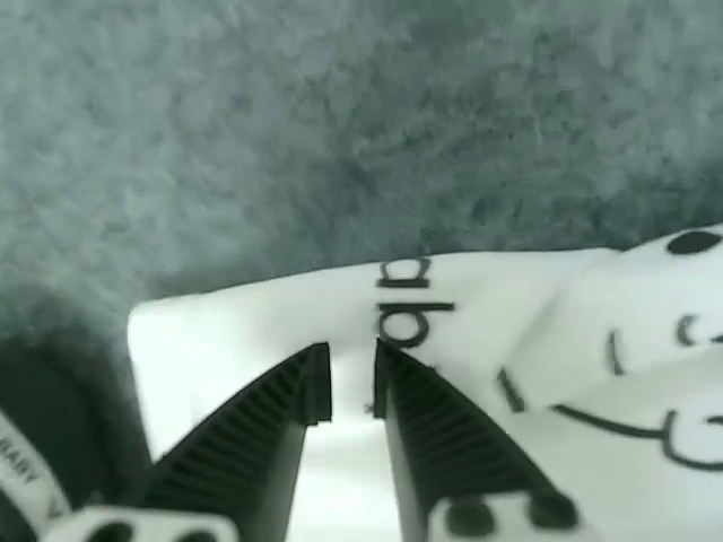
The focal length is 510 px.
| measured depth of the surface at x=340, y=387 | 0.144 meters. |
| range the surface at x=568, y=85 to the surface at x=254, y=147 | 0.081 meters. |
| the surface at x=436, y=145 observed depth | 0.134 meters. |
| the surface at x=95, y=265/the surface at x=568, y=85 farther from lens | The surface at x=95, y=265. |
